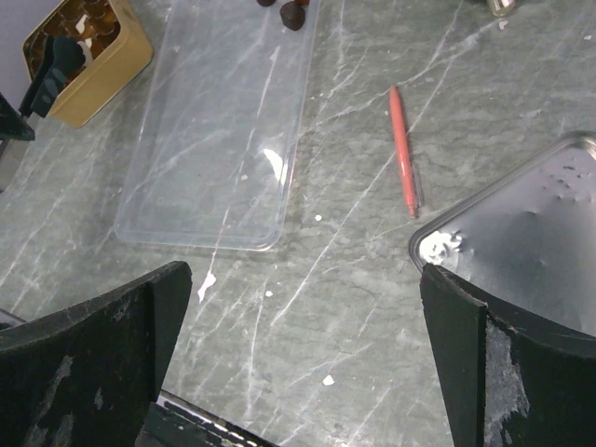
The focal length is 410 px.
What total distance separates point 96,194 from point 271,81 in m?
0.303

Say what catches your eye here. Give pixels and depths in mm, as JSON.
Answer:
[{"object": "red stick", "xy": [403, 150], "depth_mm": 391}, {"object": "metal lid", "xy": [570, 242], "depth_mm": 315}]

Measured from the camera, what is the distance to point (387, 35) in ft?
1.451

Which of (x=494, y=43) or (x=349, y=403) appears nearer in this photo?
(x=349, y=403)

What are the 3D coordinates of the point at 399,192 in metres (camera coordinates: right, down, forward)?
(0.100, -0.031, 0.391)

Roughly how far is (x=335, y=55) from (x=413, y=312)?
0.303 meters

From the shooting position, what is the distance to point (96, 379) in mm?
91

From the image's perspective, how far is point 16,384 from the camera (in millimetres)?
67

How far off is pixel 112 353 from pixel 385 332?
0.301 m

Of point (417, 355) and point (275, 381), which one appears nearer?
point (417, 355)

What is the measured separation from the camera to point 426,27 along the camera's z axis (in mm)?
423

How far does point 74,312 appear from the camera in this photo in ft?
0.315

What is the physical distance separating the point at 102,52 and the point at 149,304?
0.574m

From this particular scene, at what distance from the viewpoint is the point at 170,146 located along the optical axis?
1.801 feet

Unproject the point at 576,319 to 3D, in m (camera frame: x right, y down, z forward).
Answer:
(0.218, 0.075, 0.301)

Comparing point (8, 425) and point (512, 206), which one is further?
point (512, 206)

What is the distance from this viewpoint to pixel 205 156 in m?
0.516

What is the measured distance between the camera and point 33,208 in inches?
25.72
